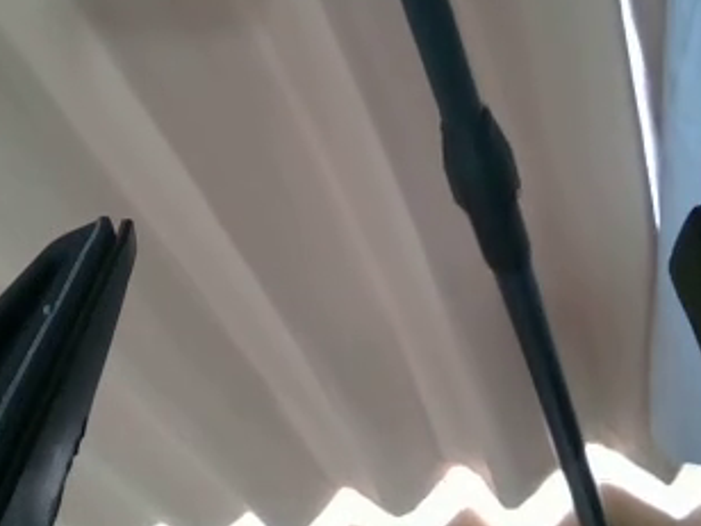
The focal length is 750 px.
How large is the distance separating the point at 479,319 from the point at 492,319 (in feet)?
0.052

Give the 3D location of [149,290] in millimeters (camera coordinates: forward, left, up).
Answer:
(786, 212, -29)

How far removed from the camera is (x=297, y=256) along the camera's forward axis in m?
0.739

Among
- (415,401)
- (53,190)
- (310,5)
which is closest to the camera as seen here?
(310,5)

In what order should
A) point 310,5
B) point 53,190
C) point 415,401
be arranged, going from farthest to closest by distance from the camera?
point 415,401 > point 53,190 > point 310,5

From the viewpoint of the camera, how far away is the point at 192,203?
2.282ft

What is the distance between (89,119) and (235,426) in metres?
0.476

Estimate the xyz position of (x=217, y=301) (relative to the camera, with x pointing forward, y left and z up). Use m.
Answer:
(0.791, 0.141, -0.041)

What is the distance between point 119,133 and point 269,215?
0.503ft

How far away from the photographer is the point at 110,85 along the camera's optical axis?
24.02 inches

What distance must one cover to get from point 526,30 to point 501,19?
0.070 ft

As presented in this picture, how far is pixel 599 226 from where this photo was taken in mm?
689

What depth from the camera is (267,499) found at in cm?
109.9

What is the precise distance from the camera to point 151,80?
23.91 inches

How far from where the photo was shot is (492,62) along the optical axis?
587 millimetres

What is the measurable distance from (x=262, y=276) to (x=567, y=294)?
314 millimetres

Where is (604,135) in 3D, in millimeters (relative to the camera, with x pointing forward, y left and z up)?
(615, -210, 106)

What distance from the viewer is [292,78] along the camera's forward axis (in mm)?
593

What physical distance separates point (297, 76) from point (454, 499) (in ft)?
2.355

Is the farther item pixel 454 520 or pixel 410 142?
pixel 454 520

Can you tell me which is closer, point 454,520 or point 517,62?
point 517,62

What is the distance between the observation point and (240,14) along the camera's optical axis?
0.563 m

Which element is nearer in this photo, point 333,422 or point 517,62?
point 517,62
